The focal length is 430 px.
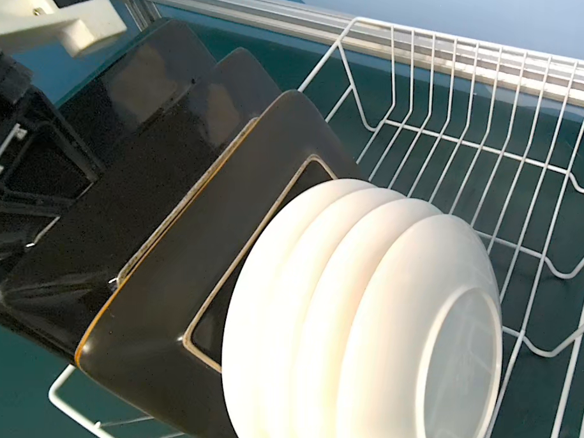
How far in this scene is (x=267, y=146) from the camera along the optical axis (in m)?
0.285

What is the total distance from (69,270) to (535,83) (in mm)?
443

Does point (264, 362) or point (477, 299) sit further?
point (477, 299)

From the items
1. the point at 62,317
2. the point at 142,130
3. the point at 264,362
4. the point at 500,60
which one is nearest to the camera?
the point at 264,362

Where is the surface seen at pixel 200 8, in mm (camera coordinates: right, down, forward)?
(-129, -304, 718)

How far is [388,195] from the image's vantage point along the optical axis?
0.295m

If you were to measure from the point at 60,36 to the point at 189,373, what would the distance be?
0.201m

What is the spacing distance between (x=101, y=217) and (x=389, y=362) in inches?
7.10

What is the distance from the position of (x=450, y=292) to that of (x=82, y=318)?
21.1 centimetres

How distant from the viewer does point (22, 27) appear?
280mm

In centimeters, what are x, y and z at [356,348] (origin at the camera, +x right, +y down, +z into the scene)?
(3.5, 6.3, 22.1)

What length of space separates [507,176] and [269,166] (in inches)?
12.09

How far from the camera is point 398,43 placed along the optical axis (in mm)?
507

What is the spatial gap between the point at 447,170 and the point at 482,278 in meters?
0.215

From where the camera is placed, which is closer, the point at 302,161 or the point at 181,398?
the point at 181,398

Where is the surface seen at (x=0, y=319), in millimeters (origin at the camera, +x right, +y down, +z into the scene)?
(-153, 52, 279)

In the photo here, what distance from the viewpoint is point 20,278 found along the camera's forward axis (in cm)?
25.9

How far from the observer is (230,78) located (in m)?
0.321

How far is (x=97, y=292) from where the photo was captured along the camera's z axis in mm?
273

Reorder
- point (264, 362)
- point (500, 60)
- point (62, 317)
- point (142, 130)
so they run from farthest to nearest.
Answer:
1. point (500, 60)
2. point (142, 130)
3. point (62, 317)
4. point (264, 362)

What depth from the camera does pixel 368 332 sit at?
0.731 feet

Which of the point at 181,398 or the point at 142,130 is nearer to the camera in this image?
the point at 181,398

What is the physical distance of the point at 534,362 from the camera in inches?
13.46
